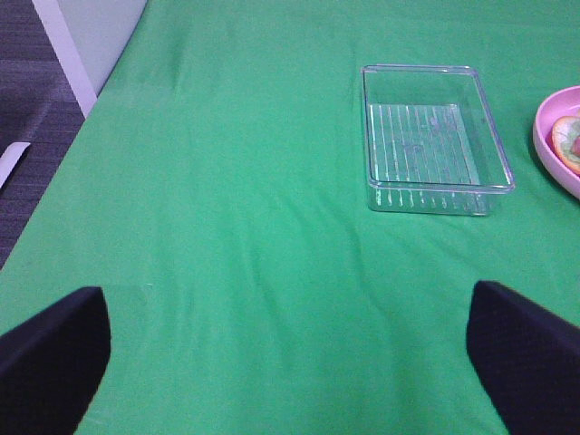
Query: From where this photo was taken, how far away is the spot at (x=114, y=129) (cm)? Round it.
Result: About 54 centimeters
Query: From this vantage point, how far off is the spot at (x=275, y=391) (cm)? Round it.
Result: About 34 centimeters
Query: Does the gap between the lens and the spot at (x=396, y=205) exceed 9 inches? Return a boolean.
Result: True
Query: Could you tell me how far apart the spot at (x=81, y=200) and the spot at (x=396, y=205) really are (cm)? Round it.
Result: About 32 centimeters
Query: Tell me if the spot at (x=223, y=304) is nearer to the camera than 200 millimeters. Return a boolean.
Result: False
